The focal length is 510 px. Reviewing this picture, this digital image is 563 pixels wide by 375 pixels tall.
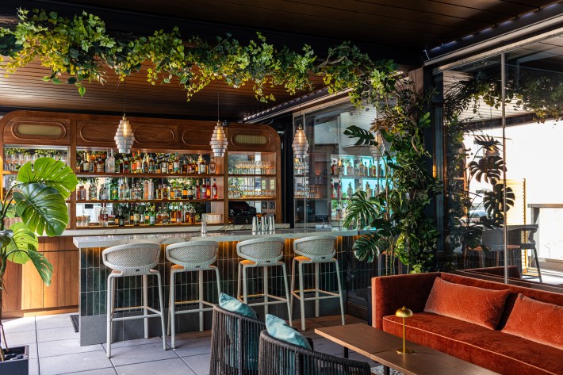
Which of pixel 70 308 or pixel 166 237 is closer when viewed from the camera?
pixel 166 237

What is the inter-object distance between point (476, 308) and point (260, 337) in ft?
8.07

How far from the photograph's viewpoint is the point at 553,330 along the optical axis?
373 centimetres

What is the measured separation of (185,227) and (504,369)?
19.7ft

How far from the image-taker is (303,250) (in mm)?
6074

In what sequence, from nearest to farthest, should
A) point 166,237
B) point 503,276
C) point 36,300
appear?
1. point 503,276
2. point 166,237
3. point 36,300

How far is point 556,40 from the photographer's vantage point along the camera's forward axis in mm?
4410

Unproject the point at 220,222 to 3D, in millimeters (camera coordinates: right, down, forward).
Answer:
(-1062, 611, 9016)

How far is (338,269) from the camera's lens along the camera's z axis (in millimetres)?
6633

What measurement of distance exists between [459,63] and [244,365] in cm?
395

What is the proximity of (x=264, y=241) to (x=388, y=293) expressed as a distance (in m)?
1.55

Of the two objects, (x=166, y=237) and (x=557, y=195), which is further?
(x=166, y=237)

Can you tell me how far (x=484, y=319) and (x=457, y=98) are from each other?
94.9 inches

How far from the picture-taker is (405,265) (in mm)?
5875

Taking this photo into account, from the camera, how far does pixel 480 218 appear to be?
522cm

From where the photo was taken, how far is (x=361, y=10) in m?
4.50

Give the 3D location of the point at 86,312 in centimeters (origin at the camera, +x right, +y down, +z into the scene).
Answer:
(-211, 135, 555)

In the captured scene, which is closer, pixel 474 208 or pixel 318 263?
pixel 474 208

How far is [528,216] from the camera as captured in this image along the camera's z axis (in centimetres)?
470

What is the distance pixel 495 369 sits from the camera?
361 cm

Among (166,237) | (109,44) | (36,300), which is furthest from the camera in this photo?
(36,300)

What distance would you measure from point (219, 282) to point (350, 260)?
6.65ft

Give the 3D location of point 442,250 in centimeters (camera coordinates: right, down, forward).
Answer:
(177, 69, 569)
